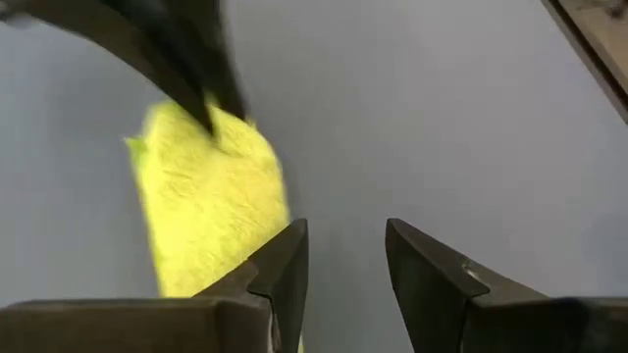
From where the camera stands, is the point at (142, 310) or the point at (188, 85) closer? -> Of the point at (142, 310) and the point at (188, 85), the camera is closer to the point at (142, 310).
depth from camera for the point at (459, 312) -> Seen from the camera, the point at (459, 312) lies at a depth of 6.0 centimetres.
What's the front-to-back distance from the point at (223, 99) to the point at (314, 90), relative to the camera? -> The extra depth of the point at (314, 90) over the point at (223, 99) is 3.8 centimetres.
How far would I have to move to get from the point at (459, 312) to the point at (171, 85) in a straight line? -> The distance from the point at (459, 312) to the point at (171, 85) is 11.4 centimetres.
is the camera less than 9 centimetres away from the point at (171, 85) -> no
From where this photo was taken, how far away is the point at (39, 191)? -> Looking through the camera, the point at (39, 191) is about 13.8 centimetres away.
